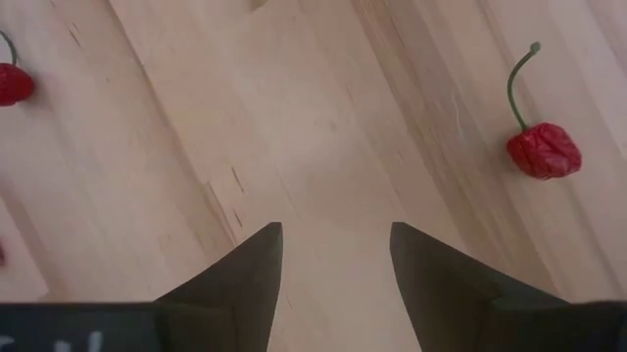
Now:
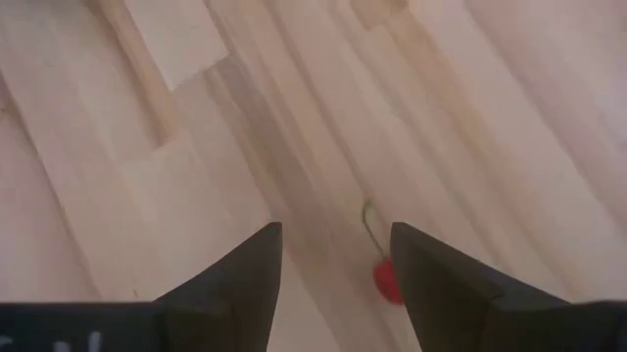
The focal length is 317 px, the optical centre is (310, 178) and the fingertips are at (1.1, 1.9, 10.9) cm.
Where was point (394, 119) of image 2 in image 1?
out of view
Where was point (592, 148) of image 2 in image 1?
out of view
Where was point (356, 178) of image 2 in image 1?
[498, 47]
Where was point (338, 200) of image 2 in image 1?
[474, 74]
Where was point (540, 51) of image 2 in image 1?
out of view
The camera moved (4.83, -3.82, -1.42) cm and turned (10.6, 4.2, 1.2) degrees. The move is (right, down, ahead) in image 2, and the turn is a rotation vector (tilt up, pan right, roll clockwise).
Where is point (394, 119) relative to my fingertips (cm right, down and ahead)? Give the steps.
Same point in image 1: out of view, so can't triangulate
Estimated depth ≈ 16.6 cm
Right of the camera = (x − centre x) × depth ÷ focal length = (394 − 310) × 16.6 ÷ 317 = 4.4 cm
Down from the camera = (y − centre y) × depth ÷ focal length = (119 − 178) × 16.6 ÷ 317 = -3.1 cm
Offset = (right, down, depth) − fingertips = (4.4, -3.1, 16.6) − (1.1, 1.9, 10.9) = (3.3, -5.0, 5.7) cm
Would the fingertips close on that exact spot? no
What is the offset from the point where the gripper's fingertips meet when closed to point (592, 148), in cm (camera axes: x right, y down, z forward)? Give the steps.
Same point in image 1: out of view, so can't triangulate
Estimated depth ≈ 15.3 cm
Right of the camera ≈ 13.8 cm
Down from the camera ≈ -1.5 cm
Offset = (right, down, depth) − fingertips = (13.8, -1.5, 15.3) − (1.1, 1.9, 10.9) = (12.7, -3.4, 4.4) cm
Would the fingertips close on that exact spot? no
